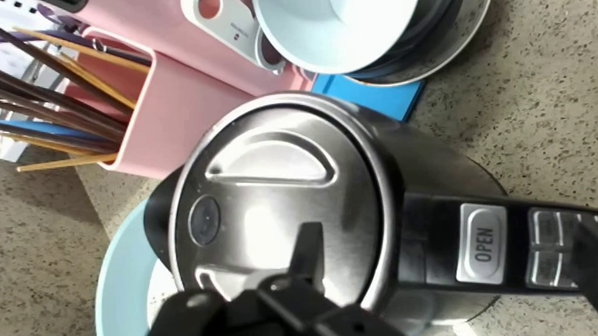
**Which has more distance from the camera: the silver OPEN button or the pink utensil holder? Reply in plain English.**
The pink utensil holder is the more distant one.

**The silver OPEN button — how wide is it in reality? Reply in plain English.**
Just about 1.7 centimeters.

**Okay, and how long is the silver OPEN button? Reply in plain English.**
About 2.9 centimeters.

